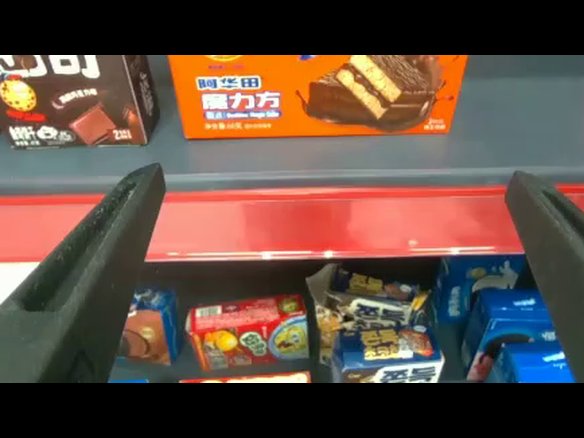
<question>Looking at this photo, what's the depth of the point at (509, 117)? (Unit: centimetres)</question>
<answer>That's 30.2 cm.</answer>
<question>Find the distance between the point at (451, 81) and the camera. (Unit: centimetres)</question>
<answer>The camera is 26.2 cm from the point at (451, 81).</answer>
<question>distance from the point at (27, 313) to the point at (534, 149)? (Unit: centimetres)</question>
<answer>They're about 28.6 cm apart.</answer>
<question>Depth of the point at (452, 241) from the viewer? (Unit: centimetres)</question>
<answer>Depth: 27.0 cm.</answer>
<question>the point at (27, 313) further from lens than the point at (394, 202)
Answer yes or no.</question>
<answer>No</answer>
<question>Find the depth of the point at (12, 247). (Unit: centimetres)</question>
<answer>The depth is 27.0 cm.</answer>
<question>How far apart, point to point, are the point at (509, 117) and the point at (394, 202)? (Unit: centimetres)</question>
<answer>Somewhere around 11.8 cm.</answer>
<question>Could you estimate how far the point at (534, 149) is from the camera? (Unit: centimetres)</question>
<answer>Around 27.3 cm.</answer>
